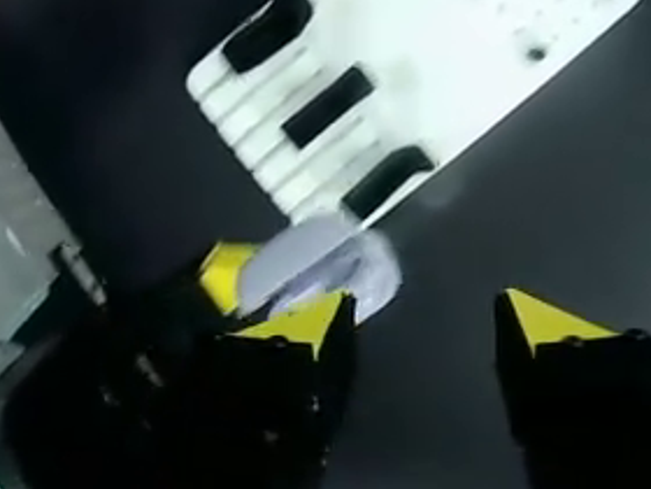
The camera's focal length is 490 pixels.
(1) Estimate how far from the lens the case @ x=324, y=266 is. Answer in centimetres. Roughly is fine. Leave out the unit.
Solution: 16
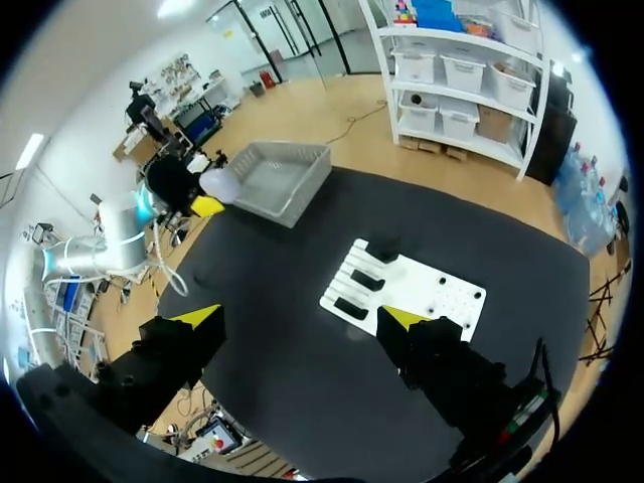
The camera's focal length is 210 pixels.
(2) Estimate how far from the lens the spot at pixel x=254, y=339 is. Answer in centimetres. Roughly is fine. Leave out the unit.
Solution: 41
